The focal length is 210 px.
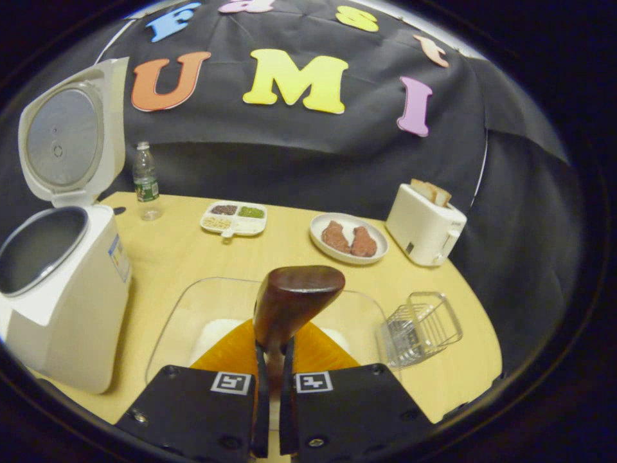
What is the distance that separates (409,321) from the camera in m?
0.289

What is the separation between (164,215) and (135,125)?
0.474 m

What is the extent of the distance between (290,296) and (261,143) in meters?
0.694

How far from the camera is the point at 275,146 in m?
0.652

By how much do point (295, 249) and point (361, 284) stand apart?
0.554 ft

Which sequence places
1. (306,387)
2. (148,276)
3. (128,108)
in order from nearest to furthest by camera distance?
(306,387) → (148,276) → (128,108)

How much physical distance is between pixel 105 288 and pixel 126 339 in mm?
100

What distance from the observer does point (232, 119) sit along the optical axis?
1.883 feet

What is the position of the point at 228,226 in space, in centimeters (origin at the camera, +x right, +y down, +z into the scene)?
(-19.1, -1.6, 46.7)

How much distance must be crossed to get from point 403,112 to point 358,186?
420 millimetres

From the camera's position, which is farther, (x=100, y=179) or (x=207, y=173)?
(x=207, y=173)

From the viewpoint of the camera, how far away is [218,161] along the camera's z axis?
638mm

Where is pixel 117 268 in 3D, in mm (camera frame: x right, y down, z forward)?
(-252, 57, 182)

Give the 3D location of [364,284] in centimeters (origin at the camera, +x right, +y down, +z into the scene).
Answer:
(11.6, 11.8, 39.0)

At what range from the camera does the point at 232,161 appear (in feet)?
2.135

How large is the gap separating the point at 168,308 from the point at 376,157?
2.690ft

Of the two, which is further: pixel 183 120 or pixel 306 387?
pixel 183 120

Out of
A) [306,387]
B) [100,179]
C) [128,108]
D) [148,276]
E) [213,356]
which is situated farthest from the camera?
[128,108]

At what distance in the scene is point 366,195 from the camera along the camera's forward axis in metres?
0.800

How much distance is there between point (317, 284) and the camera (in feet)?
0.247

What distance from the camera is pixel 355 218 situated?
60.0cm

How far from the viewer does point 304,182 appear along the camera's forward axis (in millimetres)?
737

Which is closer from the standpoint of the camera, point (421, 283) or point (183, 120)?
point (421, 283)
